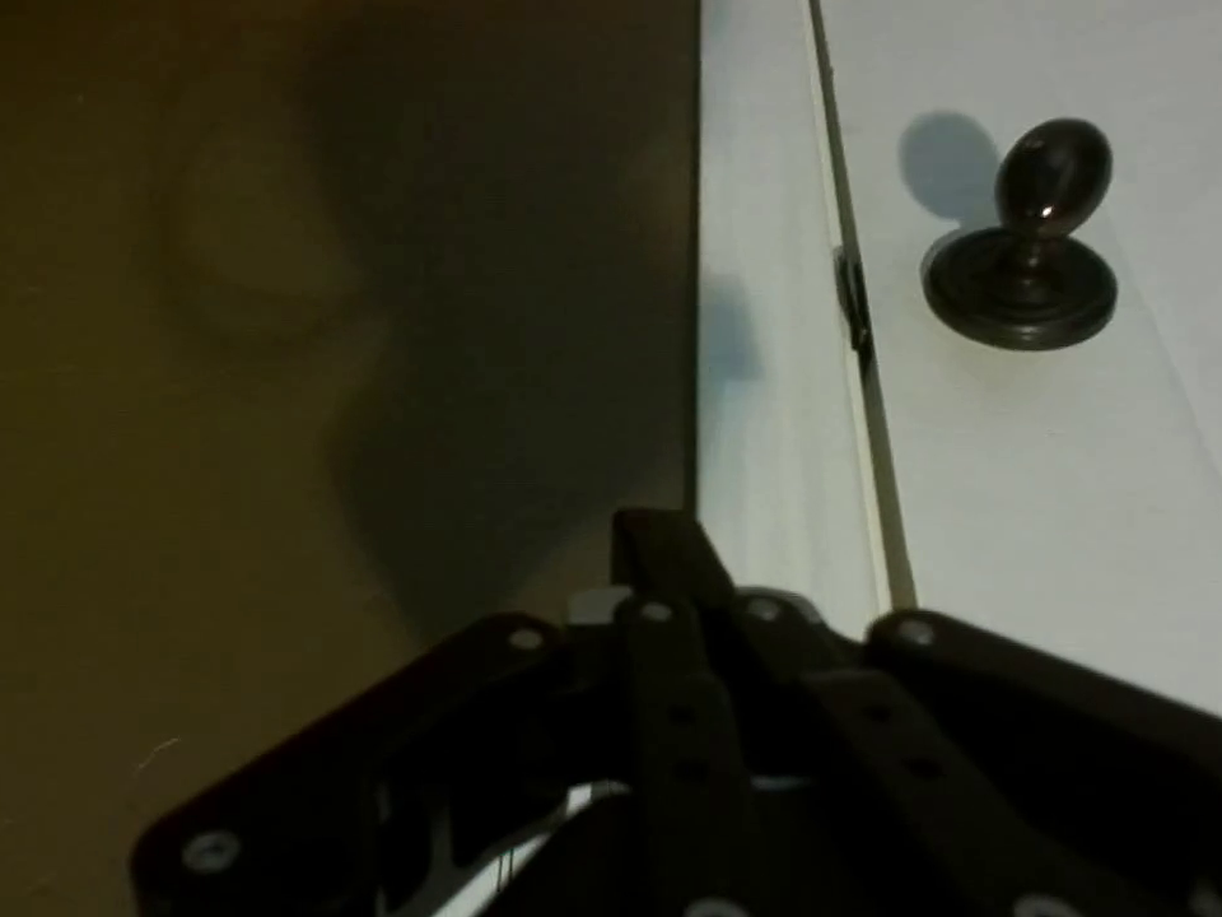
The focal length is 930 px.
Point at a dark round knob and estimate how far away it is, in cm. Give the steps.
Position in the image: (1022, 288)
Endpoints: (1014, 146), (1022, 351)
Apparent size = sqrt((1022 - 1014)^2 + (351 - 146)^2) = 205 px
Actual size: about 7.4 cm
Depth = focal length * actual size / apparent size = 930 * 7.4 / 205 = 33.6 cm
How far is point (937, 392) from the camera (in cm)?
34.7
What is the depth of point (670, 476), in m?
0.342
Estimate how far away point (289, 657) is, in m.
0.323
